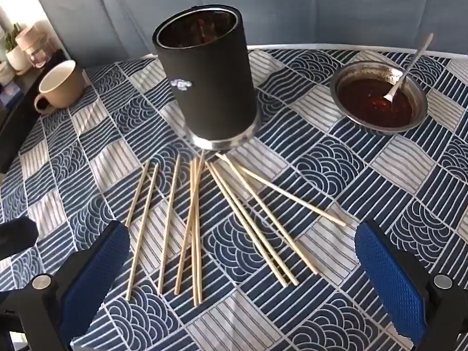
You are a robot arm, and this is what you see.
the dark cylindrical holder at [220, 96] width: 10cm
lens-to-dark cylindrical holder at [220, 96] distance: 32cm
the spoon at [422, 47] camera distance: 36cm
